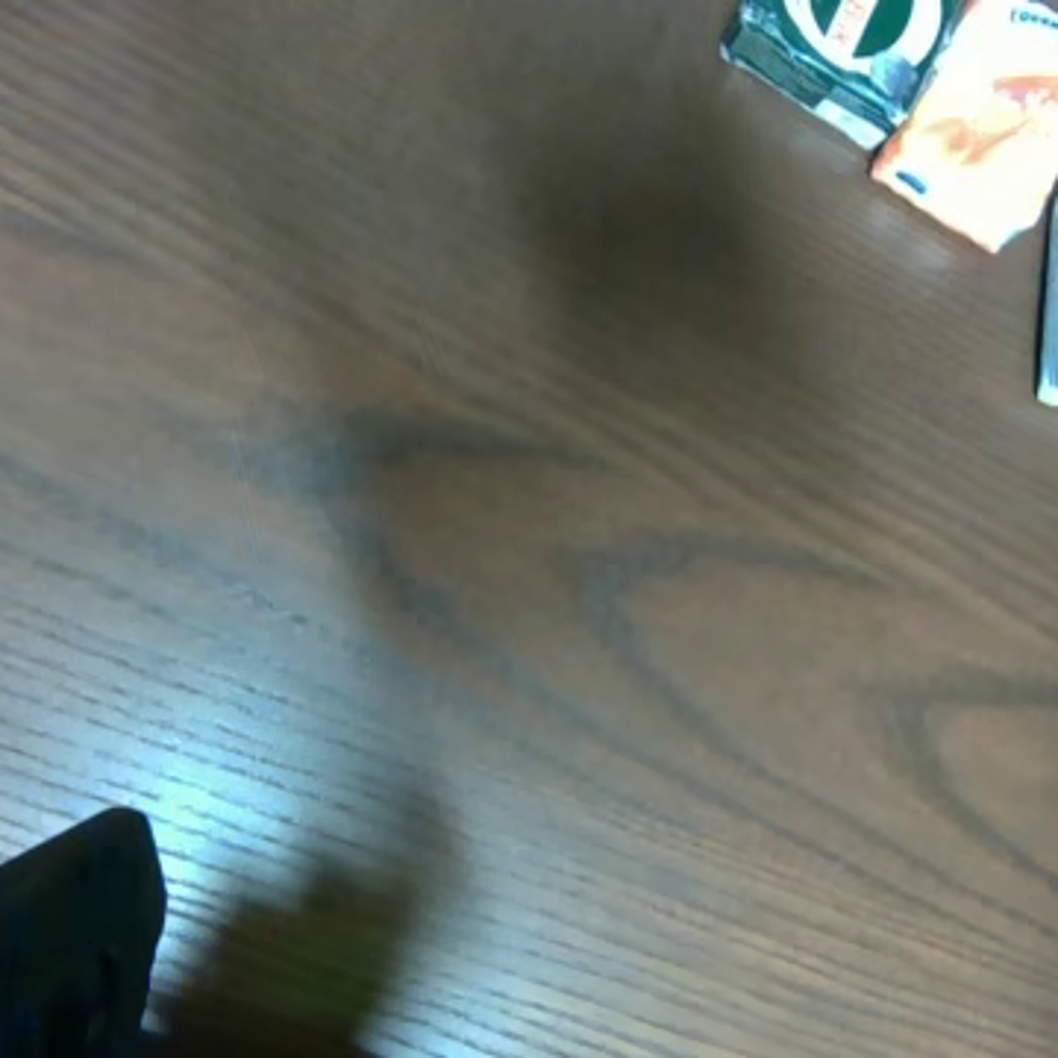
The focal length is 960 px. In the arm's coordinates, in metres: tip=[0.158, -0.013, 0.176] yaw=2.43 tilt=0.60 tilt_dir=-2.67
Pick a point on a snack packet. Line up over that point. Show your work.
Snack packet: at (968, 163)
Spot straight below the gripper: (446, 706)
Gap right in the picture ≈ 0.157 m
Gap up in the picture ≈ 0.170 m
Picture right, in the arm's axes = (cos(yaw), sin(yaw)) = (cos(2.43), sin(2.43)) = (-0.757, 0.653)
Picture up, in the arm's axes = (-sin(yaw), cos(yaw)) = (-0.653, -0.757)
Move = gap right × picture right + gap up × picture up = 0.157 × (-0.757, 0.653) + 0.170 × (-0.653, -0.757) = (-0.230, -0.026) m
New position = tip + move = (0.158, -0.013) + (-0.230, -0.026) = (-0.072, -0.039) m
Length of the move = √((-0.230)² + (-0.026)²) = 0.231 m
Already lined up (within 0.02 m)? 0.231 ≥ 0.02, so no
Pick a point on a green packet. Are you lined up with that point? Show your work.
Green packet: at (836, 48)
Spot straight below the gripper: (446, 706)
Gap right in the picture ≈ 0.110 m
Gap up in the picture ≈ 0.200 m
Picture right, in the arm's axes = (cos(yaw), sin(yaw)) = (cos(2.43), sin(2.43)) = (-0.757, 0.653)
Picture up, in the arm's axes = (-sin(yaw), cos(yaw)) = (-0.653, -0.757)
Move = gap right × picture right + gap up × picture up = 0.110 × (-0.757, 0.653) + 0.200 × (-0.653, -0.757) = (-0.214, -0.080) m
New position = tip + move = (0.158, -0.013) + (-0.214, -0.080) = (-0.056, -0.093) m
Length of the move = √((-0.214)² + (-0.080)²) = 0.228 m
Lined up (within 0.02 m)? 0.228 ≥ 0.02, so no
